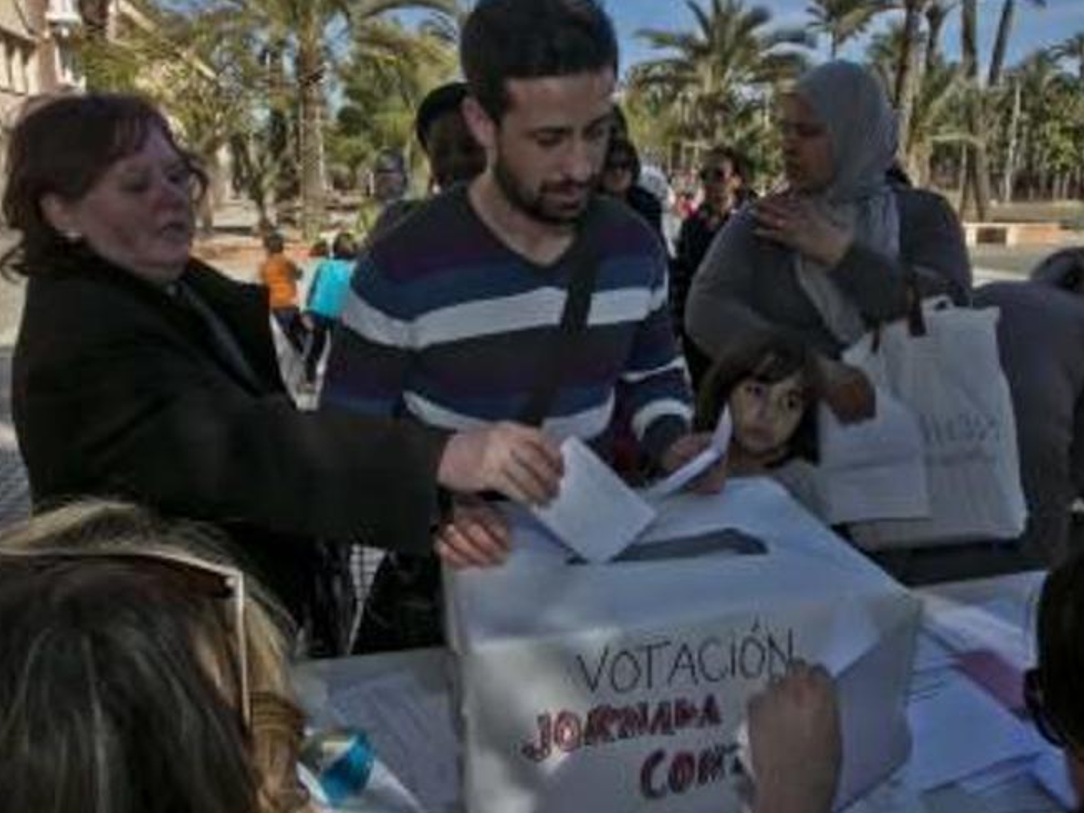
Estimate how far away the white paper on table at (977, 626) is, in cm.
176.3
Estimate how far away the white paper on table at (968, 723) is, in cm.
145.2
